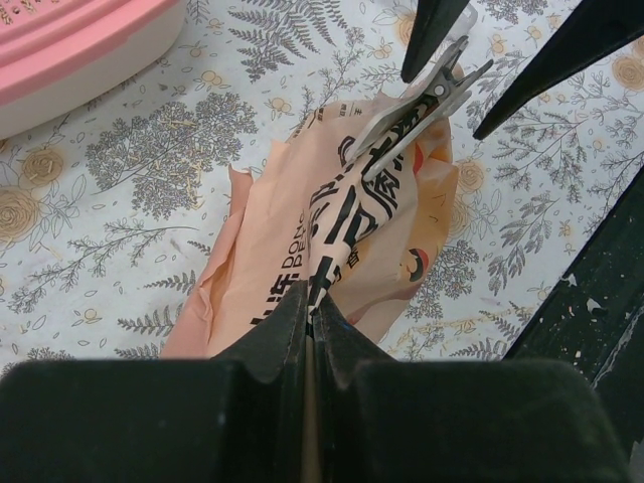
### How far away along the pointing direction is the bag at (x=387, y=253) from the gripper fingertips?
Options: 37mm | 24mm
24mm

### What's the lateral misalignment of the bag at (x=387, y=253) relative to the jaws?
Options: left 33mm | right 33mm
right 33mm

